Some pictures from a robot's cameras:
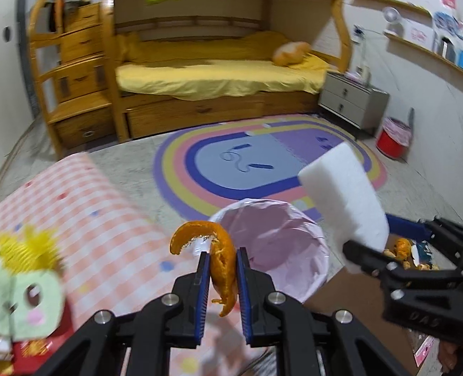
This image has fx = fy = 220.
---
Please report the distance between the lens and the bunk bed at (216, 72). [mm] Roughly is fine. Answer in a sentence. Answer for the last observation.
The camera is separated from the bunk bed at (216, 72) by 1230 millimetres.
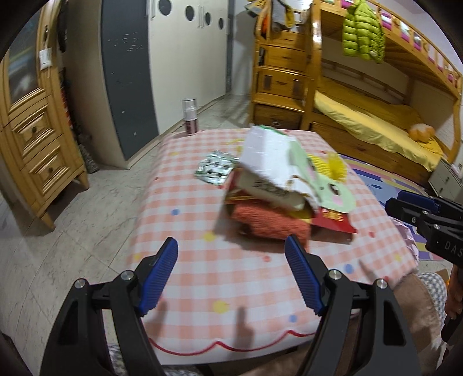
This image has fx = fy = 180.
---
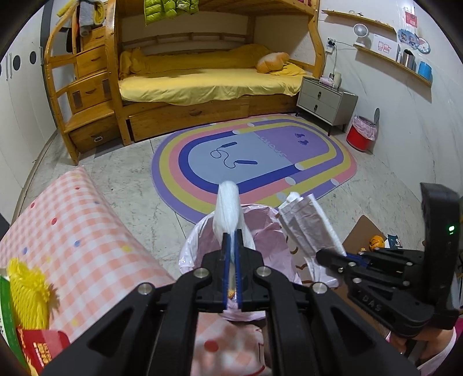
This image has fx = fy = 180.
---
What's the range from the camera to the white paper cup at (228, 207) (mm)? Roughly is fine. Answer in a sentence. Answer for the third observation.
Along the camera's viewing axis, the white paper cup at (228, 207) is 134 millimetres out.
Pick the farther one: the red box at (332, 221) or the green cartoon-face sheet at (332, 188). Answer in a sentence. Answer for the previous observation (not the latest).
Depth comparison of the red box at (332, 221) and the green cartoon-face sheet at (332, 188): the farther is the green cartoon-face sheet.
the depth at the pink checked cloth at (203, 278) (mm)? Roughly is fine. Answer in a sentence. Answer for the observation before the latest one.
The pink checked cloth at (203, 278) lies at roughly 178 millimetres from the camera.
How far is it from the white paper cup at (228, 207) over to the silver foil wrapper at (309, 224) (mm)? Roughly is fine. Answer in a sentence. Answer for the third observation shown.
Measured in 3D, the distance from the white paper cup at (228, 207) to the silver foil wrapper at (309, 224) is 99 millimetres.
